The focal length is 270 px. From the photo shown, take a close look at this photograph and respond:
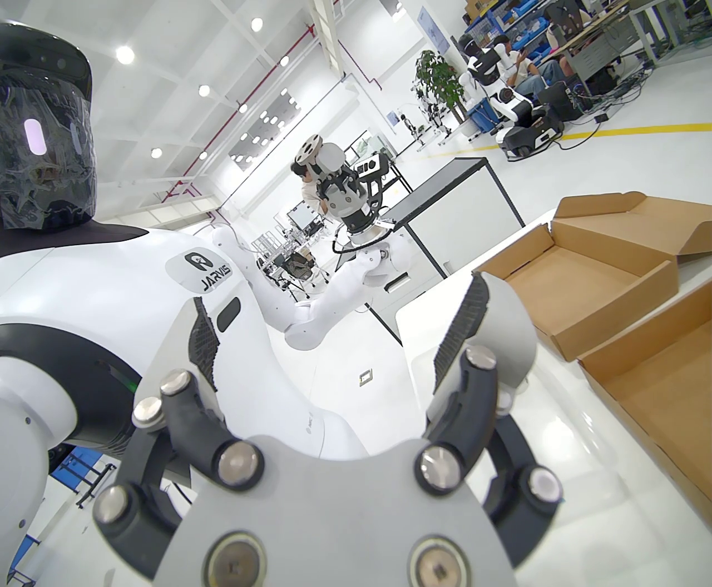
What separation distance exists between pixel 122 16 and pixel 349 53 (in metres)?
3.635

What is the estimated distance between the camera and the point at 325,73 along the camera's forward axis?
5.202m

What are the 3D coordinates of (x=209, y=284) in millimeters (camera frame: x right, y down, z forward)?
(-167, 0, 333)

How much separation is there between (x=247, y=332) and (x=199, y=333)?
29.5 cm

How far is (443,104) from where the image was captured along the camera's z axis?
14.296 ft

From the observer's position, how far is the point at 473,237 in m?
1.114

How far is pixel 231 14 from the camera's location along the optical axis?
136.12 inches

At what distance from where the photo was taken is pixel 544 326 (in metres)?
0.510

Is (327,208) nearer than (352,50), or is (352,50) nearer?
(327,208)

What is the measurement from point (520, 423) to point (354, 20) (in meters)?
6.431

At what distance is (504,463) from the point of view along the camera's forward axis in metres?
0.067

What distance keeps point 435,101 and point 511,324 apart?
5545 mm

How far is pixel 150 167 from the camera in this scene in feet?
16.117

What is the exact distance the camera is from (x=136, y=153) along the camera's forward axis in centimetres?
437.8

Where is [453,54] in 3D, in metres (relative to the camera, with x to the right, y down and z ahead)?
(1.648, -3.469, 3.805)

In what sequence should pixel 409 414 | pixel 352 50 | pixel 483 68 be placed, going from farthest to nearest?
pixel 352 50, pixel 483 68, pixel 409 414

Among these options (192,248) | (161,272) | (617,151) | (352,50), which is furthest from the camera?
(352,50)

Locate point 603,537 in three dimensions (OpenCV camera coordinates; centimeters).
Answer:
(28.7, 27.7, 25.2)

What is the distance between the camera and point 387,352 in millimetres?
2096

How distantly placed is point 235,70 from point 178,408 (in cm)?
606.1

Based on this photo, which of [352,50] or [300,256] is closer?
[300,256]

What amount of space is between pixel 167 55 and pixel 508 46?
4.513 meters

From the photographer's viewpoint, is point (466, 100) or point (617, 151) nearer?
point (617, 151)
